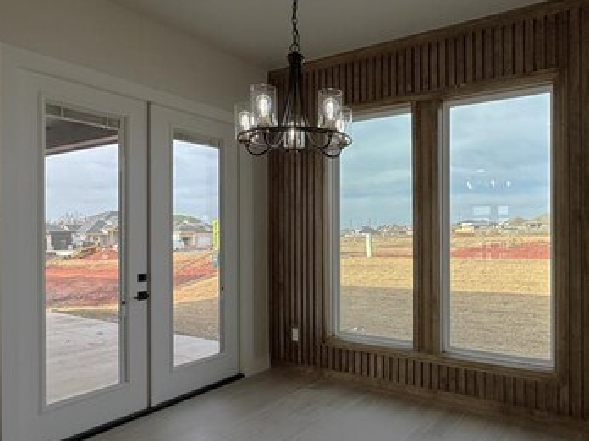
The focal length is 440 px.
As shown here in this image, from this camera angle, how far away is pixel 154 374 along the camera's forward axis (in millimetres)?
3793

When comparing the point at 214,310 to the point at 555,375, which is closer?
the point at 555,375

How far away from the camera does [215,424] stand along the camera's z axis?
343cm

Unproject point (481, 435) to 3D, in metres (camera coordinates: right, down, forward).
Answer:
(1.33, 1.52, 2.93)

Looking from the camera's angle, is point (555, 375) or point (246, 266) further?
point (246, 266)

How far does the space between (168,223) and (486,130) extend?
108 inches

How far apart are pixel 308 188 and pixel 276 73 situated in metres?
1.28

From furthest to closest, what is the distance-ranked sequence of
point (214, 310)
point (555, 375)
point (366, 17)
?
point (214, 310)
point (366, 17)
point (555, 375)

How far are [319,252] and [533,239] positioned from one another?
1.98m

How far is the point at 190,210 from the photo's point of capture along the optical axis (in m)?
4.13

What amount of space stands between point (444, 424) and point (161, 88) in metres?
3.47

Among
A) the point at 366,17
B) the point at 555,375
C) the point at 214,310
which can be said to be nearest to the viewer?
the point at 555,375

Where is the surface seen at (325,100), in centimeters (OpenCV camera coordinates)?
(19, -65, 243)

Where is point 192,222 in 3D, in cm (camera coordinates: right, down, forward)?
(-85, 2, 414)

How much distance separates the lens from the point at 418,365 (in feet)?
12.1

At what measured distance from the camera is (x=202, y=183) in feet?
13.9

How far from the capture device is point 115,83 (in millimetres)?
3602

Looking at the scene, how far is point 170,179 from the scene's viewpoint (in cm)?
395

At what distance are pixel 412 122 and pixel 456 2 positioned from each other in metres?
0.99

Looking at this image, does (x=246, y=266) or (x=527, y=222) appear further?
(x=246, y=266)

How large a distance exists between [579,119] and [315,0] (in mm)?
2104

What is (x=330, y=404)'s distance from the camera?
3.66 metres

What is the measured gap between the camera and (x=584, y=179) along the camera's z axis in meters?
2.87
